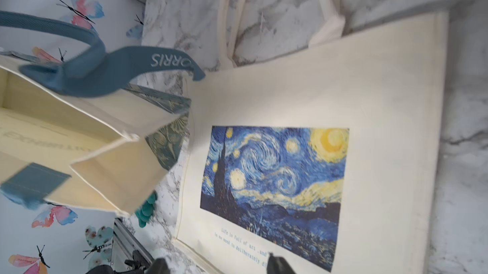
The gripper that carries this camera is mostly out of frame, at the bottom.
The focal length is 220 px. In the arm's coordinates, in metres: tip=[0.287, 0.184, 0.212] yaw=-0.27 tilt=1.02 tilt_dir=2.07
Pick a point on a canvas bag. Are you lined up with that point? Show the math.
Canvas bag: pixel (345, 101)
Where the gripper would land if it went straight down: (362, 228)
Gap right in the picture ≈ -0.001 m
Gap up in the picture ≈ 0.123 m
Picture right, in the arm's axes = (cos(yaw), sin(yaw)) = (cos(-0.27), sin(-0.27)) = (0.964, -0.267)
Picture up, in the arm's axes = (-sin(yaw), cos(yaw)) = (0.267, 0.964)
Move = gap right * picture right + gap up * picture up = -0.001 * (0.964, -0.267) + 0.123 * (0.267, 0.964) = (0.032, 0.119) m
Goal = tip + move = (0.287, 0.184) + (0.032, 0.119) = (0.319, 0.303) m
Distance to move = sqrt(0.032^2 + 0.119^2) = 0.123 m
Lined up (within 0.02 m)? 0.123 >= 0.02, so no
